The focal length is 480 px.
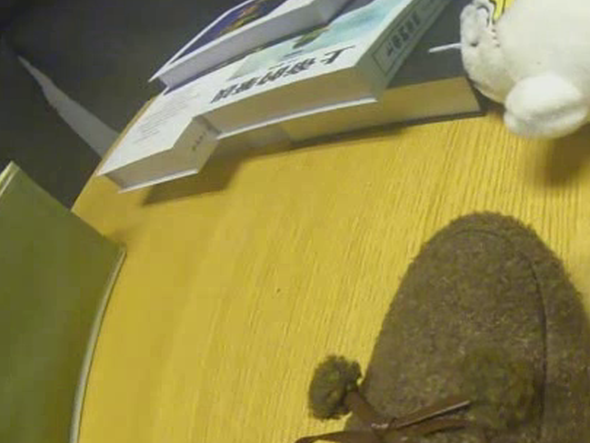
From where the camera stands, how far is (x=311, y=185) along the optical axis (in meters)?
0.357

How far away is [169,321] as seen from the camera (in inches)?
14.94

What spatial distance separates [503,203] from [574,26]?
0.374 feet

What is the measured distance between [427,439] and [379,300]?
0.130 m

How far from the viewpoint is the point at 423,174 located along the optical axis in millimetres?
291

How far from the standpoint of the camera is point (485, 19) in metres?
0.235

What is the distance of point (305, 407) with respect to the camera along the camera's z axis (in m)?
0.241

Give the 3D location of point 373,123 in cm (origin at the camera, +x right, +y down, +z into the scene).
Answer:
(5.1, -8.2, 34.7)

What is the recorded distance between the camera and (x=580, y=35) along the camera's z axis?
0.177 meters

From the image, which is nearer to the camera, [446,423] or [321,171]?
[446,423]

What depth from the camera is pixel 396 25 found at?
12.40 inches

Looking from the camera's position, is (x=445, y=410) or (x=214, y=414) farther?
(x=214, y=414)

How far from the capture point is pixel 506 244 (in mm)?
157

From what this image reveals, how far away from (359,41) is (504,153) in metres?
0.137

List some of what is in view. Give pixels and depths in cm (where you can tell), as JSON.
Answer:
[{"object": "green folder", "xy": [13, 330]}, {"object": "small pompom", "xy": [334, 385], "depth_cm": 15.9}, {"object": "brown fuzzy shoe", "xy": [480, 381], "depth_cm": 12.4}]

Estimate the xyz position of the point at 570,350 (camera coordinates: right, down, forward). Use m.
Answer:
(0.085, 0.046, 0.126)

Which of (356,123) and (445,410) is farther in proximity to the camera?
(356,123)

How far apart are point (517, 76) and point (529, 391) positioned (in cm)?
17.6
